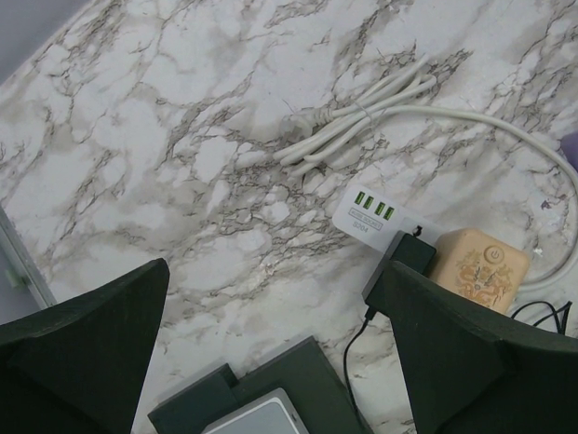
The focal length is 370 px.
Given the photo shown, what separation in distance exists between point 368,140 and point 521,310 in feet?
0.752

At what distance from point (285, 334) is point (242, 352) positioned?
0.175ft

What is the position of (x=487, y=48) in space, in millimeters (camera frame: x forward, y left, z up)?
(369, -202, 171)

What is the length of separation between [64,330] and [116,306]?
25 millimetres

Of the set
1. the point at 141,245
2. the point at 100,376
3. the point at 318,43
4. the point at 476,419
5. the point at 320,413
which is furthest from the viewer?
the point at 141,245

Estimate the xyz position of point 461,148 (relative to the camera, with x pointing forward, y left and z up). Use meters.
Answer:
(0.370, -0.176, 0.070)

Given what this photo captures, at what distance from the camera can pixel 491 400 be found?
2.73 inches

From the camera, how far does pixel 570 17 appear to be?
356 mm

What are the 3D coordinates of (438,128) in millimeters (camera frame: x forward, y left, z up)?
(374, -154, 91)

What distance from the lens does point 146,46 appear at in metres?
0.438

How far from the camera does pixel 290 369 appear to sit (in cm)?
36.9

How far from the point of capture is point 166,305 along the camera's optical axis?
0.421m

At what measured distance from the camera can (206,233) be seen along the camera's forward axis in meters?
0.415

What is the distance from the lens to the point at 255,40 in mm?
413

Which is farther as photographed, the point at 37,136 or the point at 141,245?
the point at 37,136

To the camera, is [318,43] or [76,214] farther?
[76,214]

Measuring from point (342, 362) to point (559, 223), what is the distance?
25.7cm

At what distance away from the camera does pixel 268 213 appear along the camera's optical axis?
15.87 inches

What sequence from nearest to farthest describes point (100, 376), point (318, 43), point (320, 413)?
point (100, 376) → point (320, 413) → point (318, 43)

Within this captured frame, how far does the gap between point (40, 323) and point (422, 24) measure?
42.3cm

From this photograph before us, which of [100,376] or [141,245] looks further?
[141,245]

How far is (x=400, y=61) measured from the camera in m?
0.383

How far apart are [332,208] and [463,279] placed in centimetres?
15.4
